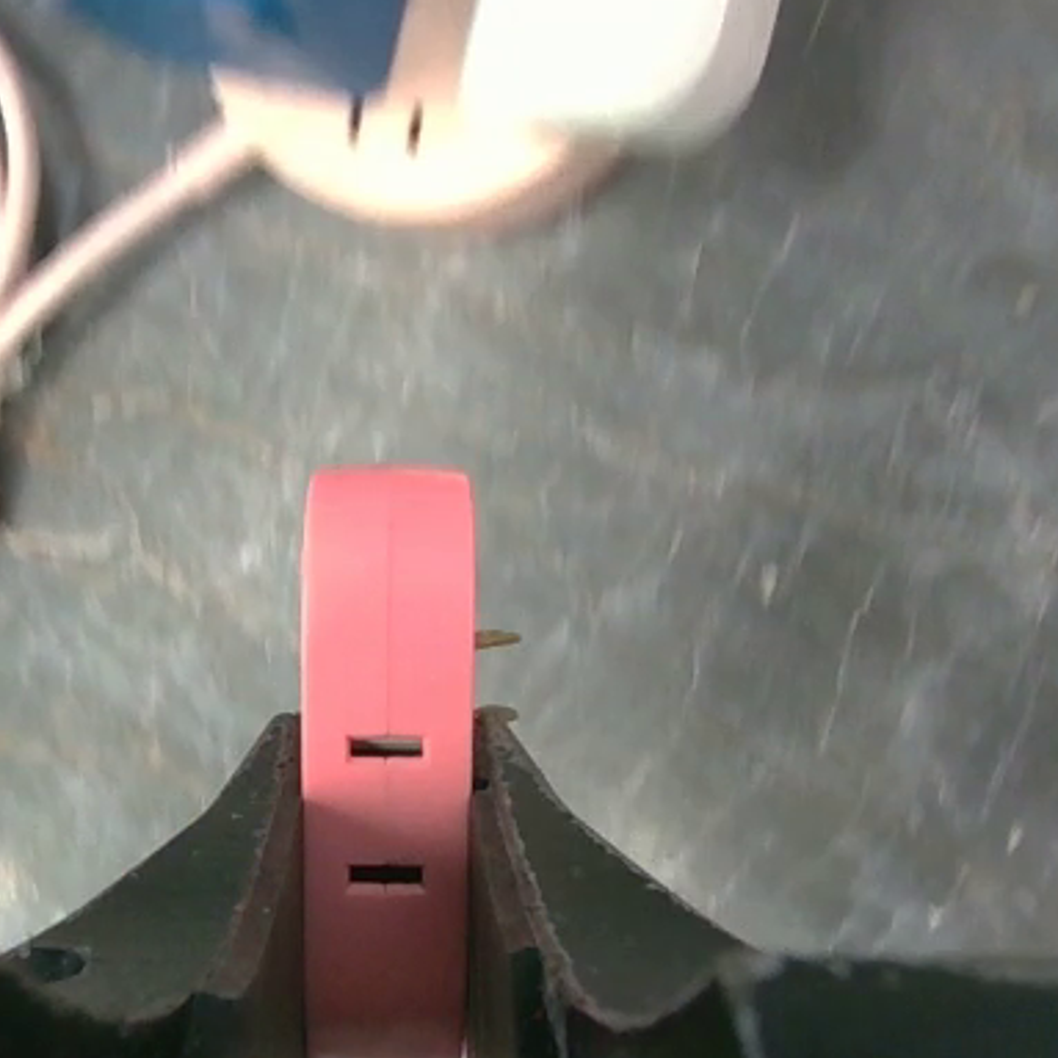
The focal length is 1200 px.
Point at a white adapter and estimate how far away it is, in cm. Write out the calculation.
Position in the image: (625, 17)
Opposite edges: (470, 41), (769, 41)
Size in pixels = 769 - 470 = 299 px
True size ≈ 5.1 cm
Depth = focal length × true size / size in pixels = 1200 × 5.1 / 299 = 20.5 cm
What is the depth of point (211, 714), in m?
0.30
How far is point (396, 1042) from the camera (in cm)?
11.7
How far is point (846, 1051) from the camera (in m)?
0.03
